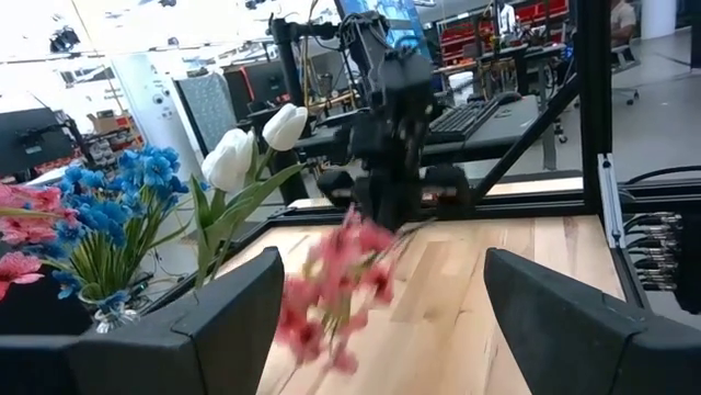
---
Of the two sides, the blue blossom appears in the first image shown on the left.
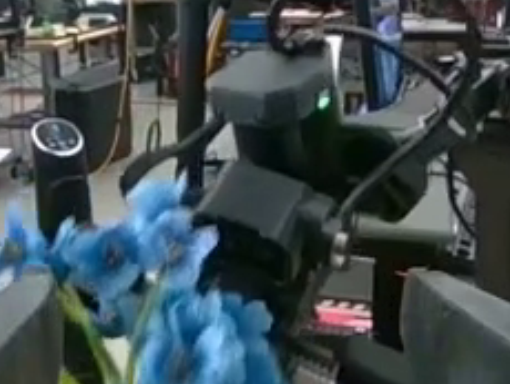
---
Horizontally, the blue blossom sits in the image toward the left.
